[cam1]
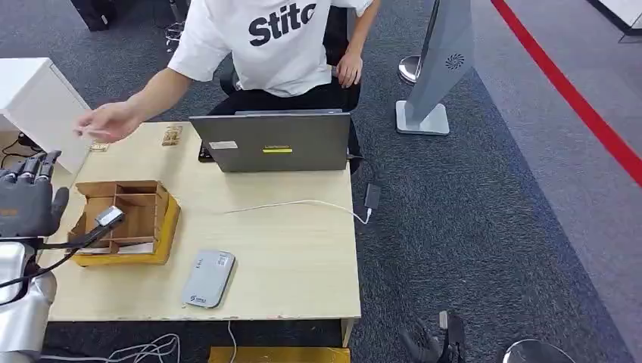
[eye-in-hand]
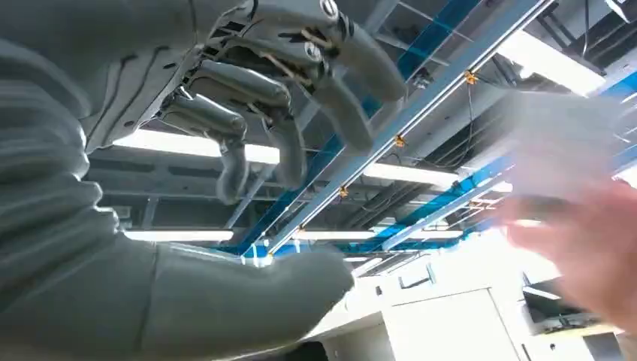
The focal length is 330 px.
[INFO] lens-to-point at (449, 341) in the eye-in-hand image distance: 43.8 centimeters.
